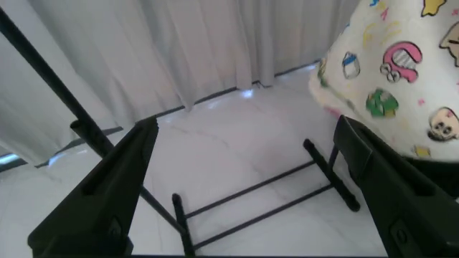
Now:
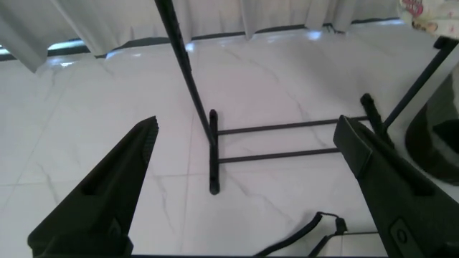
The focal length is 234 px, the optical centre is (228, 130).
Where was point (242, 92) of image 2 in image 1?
[198, 166]
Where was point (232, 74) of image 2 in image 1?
[184, 149]
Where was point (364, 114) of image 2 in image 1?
[310, 158]
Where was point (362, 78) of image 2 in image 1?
[299, 124]
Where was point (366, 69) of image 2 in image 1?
[299, 115]
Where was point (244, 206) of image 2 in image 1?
out of view
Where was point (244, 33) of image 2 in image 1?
[184, 106]
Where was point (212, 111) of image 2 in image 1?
[174, 195]
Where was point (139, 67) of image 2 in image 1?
[87, 165]
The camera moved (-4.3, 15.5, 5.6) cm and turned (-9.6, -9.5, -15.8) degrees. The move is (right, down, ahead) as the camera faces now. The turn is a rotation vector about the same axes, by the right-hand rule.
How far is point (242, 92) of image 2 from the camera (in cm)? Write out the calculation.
Same point in image 1: (198, 166)
Lens distortion: small
Corrected for the turn = (198, 166) rotated by (9.6, 9.5, 15.8) degrees = (234, 123)
Parallax in y = 123 − 92 = 31 px
Pixels from centre = 123 − 130 = -7 px
Depth = (focal length × move down − pixels from centre × move ahead) ÷ parallax = (234 × 15.5 − (-7) × 5.6) ÷ 31 = (3627 − (-39.2)) ÷ 31 = 3666.2 ÷ 31 = 118.3 cm
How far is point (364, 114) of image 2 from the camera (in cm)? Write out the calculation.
Same point in image 1: (310, 158)
Lens distortion: small
Corrected for the turn = (310, 158) rotated by (9.6, 9.5, 15.8) degrees = (348, 148)
Parallax in y = 148 − 114 = 34 px
Pixels from centre = 148 − 130 = 18 px
Depth = (focal length × move down − pixels from centre × move ahead) ÷ parallax = (234 × 15.5 − 18 × 5.6) ÷ 34 = (3627 − 100.8) ÷ 34 = 3526.2 ÷ 34 = 103.7 cm
